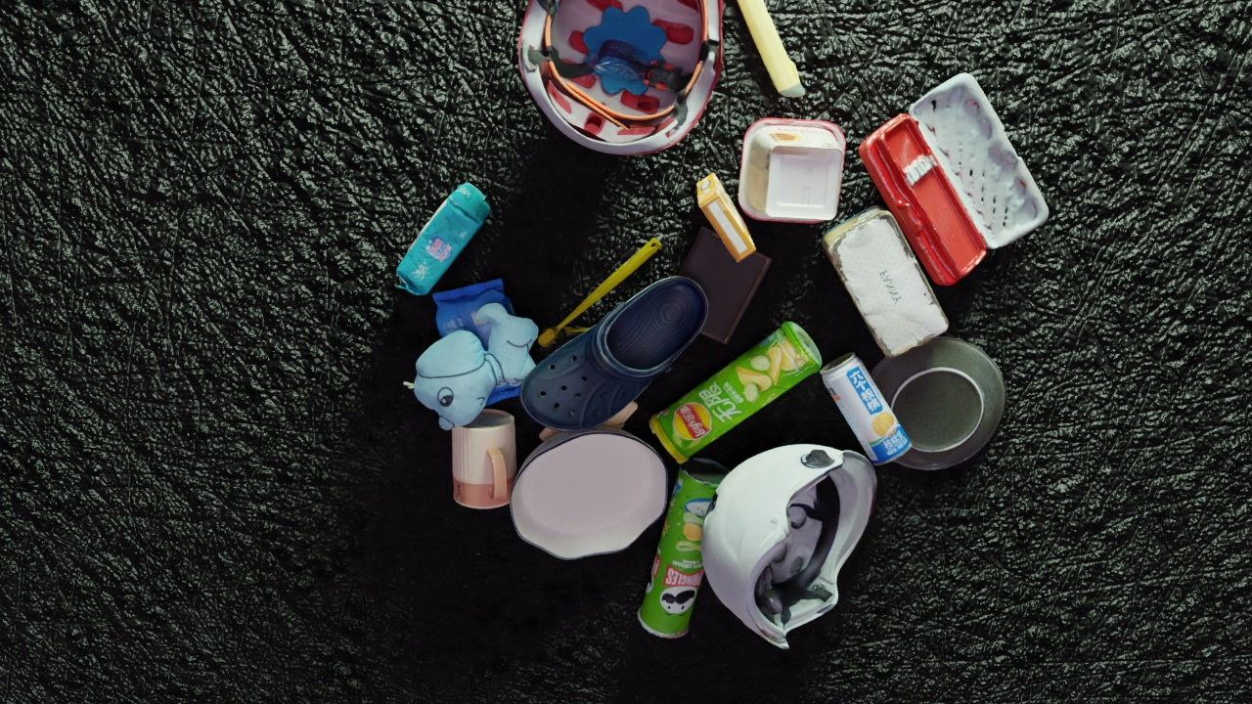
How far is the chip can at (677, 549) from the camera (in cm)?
117.9
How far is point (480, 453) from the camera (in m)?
1.091
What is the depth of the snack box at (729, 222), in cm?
99.6
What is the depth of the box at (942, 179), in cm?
102.5
